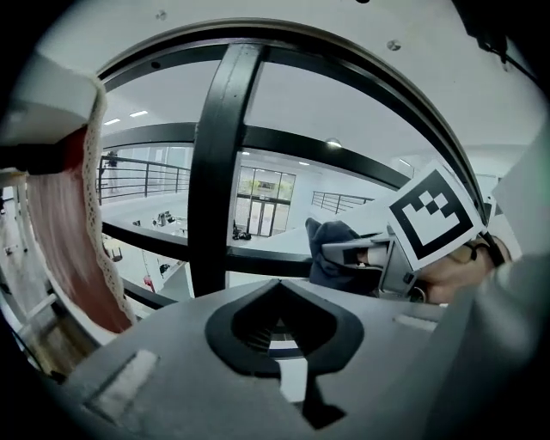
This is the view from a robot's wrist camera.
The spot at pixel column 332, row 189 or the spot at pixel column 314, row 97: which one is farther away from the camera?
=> The spot at pixel column 332, row 189.
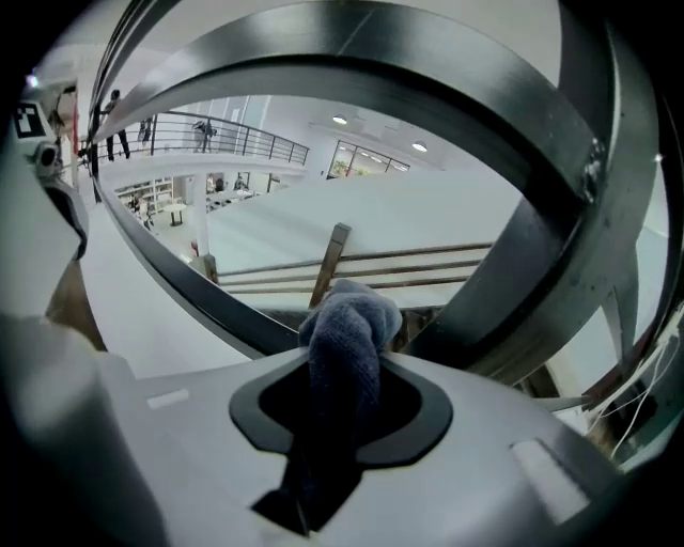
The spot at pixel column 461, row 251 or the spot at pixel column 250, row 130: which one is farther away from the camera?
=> The spot at pixel column 250, row 130.
